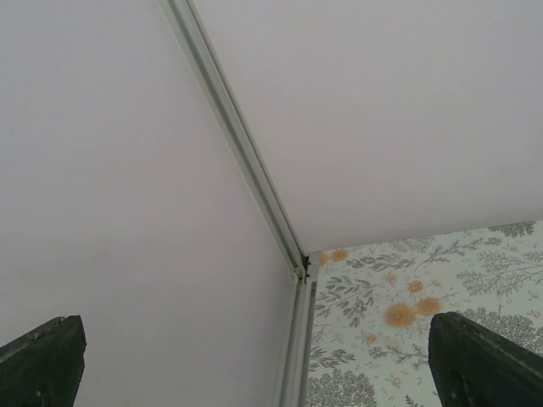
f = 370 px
Operator: For this image, determine the depth of pixel (499, 99).
(A) 29.6 in
(B) 19.1 in
Robot: B
Operator: In this image, is pixel (172, 171) over 27 in away from the camera?
(A) Yes
(B) No
Robot: B
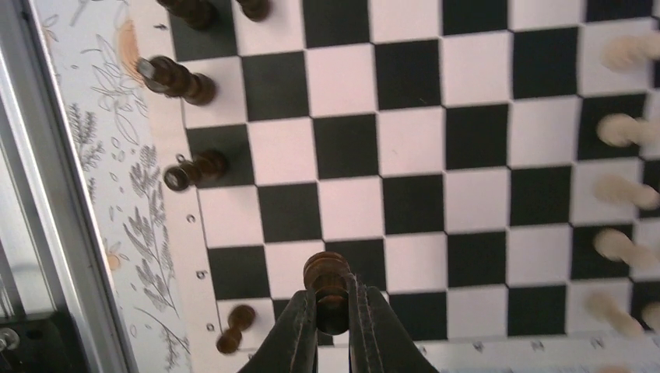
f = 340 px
Operator: For this image, determine the depth of pixel (68, 154).
(A) 14.2 in
(B) 8.2 in
Robot: B
Operator: In this image, is pixel (207, 238) over 12 in away from the camera?
(A) Yes
(B) No
Robot: B
